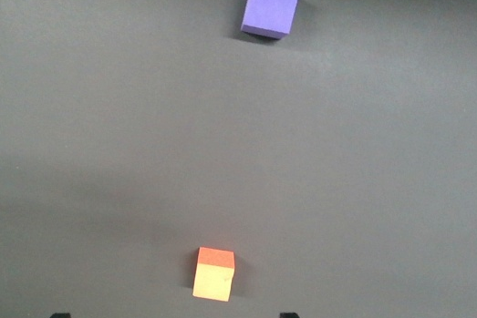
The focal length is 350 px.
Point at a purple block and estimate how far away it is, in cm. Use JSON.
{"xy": [272, 3], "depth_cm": 45.1}
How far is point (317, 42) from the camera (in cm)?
51.2
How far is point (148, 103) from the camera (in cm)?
55.5
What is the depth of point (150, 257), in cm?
63.8
